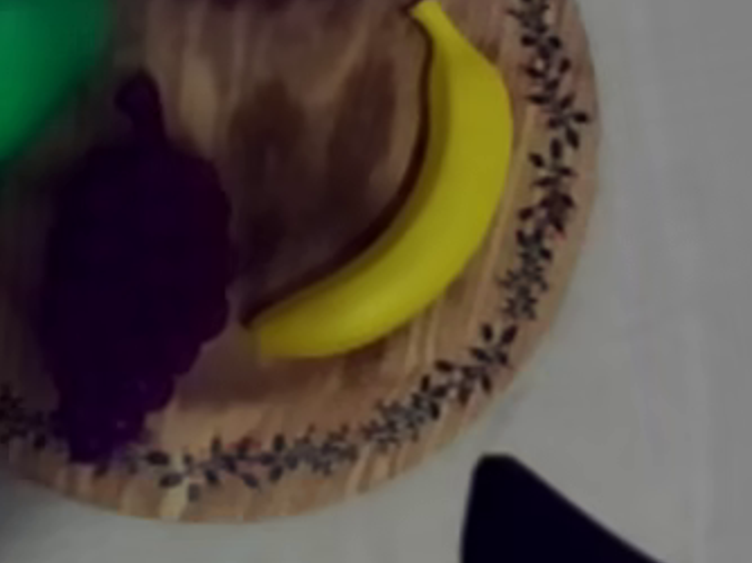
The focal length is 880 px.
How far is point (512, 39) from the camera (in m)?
0.324
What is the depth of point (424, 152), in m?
0.327
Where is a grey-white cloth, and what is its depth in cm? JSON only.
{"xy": [705, 408], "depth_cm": 37.2}
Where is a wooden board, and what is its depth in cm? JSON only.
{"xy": [284, 59], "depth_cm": 31.7}
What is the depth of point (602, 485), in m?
0.367
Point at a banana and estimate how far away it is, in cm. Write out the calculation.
Pixel: (359, 302)
Opposite edges: (328, 355), (483, 57)
Span in the image = sqrt((483 - 328)**2 + (355 - 57)**2) = 336 px
True span ~ 12.4 cm
Depth = focal length * true span / span in the image = 880 * 12.4 / 336 = 32.5 cm
